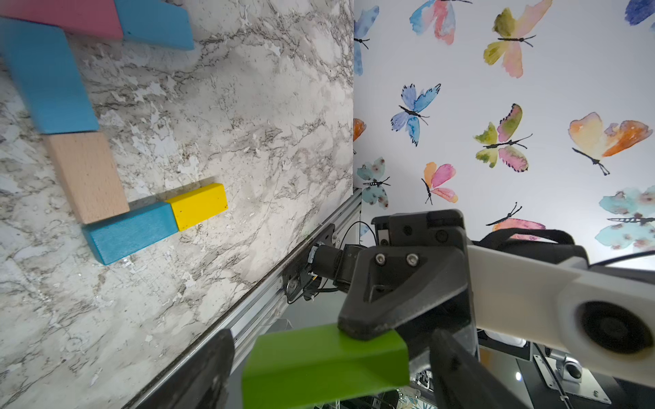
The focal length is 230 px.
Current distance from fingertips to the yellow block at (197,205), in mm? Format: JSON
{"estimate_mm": 217}
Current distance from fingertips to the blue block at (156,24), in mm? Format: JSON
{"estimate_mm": 261}
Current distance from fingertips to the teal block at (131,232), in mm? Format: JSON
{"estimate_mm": 203}
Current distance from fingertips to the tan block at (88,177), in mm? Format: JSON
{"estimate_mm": 206}
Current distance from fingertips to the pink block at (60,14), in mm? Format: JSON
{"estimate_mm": 244}
